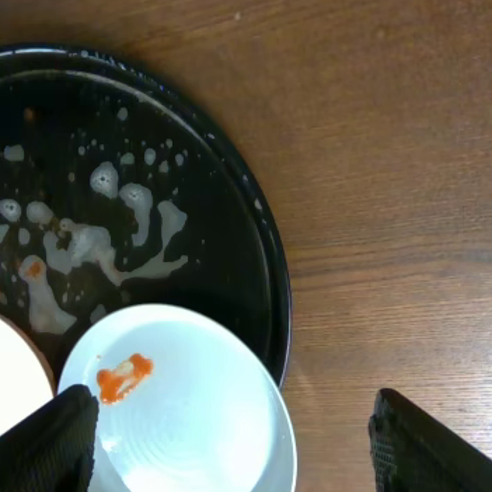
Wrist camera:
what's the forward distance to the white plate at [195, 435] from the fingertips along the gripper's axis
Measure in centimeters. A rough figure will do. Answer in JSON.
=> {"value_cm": 17}
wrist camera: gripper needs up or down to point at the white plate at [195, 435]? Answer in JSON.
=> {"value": "down"}
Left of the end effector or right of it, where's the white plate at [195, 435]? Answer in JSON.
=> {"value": "left"}
